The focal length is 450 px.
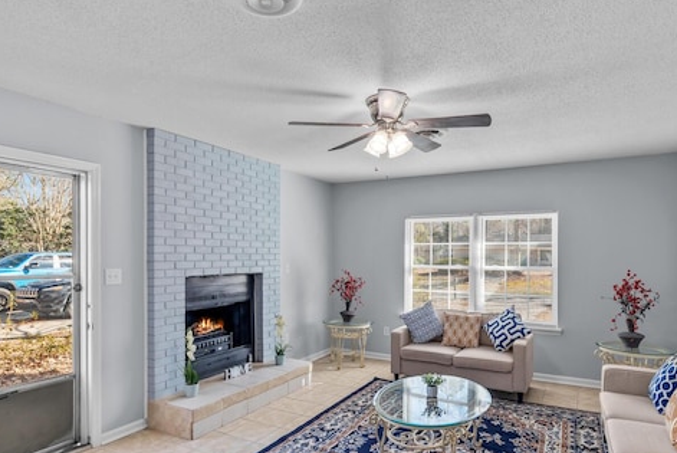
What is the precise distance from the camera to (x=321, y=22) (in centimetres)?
204

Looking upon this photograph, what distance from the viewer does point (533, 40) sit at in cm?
222

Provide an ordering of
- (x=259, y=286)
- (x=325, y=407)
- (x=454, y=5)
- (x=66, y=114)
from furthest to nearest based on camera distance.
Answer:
(x=259, y=286) → (x=325, y=407) → (x=66, y=114) → (x=454, y=5)

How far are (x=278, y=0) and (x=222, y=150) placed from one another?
277 cm

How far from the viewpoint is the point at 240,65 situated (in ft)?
8.23

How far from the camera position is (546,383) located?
498 cm

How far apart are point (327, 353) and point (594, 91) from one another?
470 cm

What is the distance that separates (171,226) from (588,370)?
456cm

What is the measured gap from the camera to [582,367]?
16.0 ft

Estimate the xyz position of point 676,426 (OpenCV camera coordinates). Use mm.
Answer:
(1751, 1038, 2302)

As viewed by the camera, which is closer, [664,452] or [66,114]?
[664,452]

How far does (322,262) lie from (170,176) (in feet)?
9.63

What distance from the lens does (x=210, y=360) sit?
429 centimetres

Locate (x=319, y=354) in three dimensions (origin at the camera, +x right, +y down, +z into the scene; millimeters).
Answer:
(-261, 1786, 6206)

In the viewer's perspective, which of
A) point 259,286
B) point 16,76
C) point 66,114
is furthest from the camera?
point 259,286

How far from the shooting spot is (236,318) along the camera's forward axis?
15.8 feet

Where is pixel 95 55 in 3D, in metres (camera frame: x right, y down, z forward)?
(-1.28, -0.90, 2.39)

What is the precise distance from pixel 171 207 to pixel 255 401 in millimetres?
1913

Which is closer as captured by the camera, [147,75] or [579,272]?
[147,75]

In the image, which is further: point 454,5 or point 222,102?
point 222,102

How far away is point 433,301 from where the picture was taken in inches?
232

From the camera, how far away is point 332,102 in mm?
3068

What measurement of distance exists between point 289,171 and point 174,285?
7.58 feet
